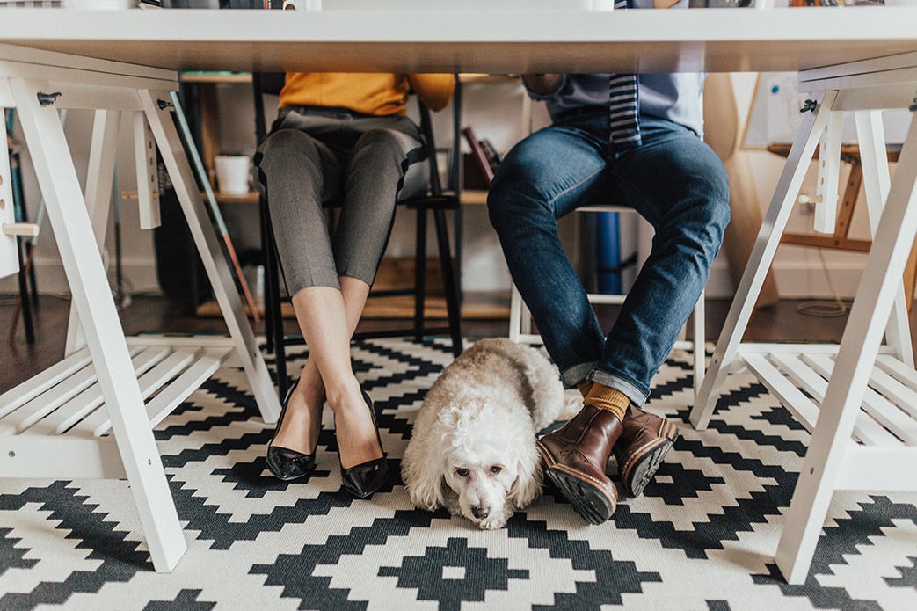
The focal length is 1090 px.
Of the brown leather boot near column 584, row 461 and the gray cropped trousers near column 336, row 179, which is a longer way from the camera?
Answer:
Between the brown leather boot near column 584, row 461 and the gray cropped trousers near column 336, row 179, the greater distance from the camera belongs to the gray cropped trousers.
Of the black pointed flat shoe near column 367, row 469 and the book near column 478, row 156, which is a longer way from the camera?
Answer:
Between the black pointed flat shoe near column 367, row 469 and the book near column 478, row 156, the greater distance from the camera belongs to the book.
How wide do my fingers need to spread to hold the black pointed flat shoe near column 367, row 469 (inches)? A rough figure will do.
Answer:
The true width of the black pointed flat shoe near column 367, row 469 is 3 inches.
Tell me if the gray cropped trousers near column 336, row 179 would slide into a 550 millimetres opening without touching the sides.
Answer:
Yes.
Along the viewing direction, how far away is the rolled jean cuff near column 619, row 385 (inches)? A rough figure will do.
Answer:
Looking through the camera, the rolled jean cuff near column 619, row 385 is about 64 inches away.
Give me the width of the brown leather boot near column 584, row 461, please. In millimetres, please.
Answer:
Edge to edge, the brown leather boot near column 584, row 461 spans 90 millimetres.
